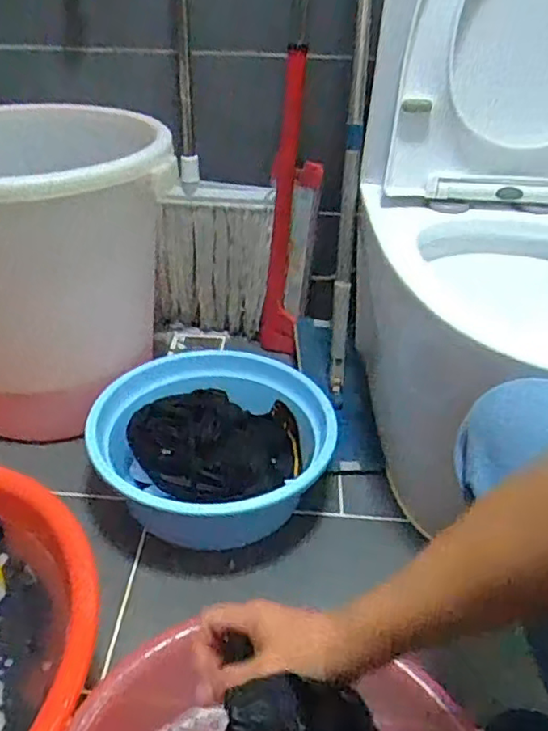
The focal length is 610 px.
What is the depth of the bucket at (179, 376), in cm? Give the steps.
Edge pixels: (83, 441), (337, 441)
Real size ≈ 39.4 cm
Apparent size = 337 - 83 = 254 px
Depth = focal length × real size / apparent size = 610 × 39.4 / 254 = 94.6 cm
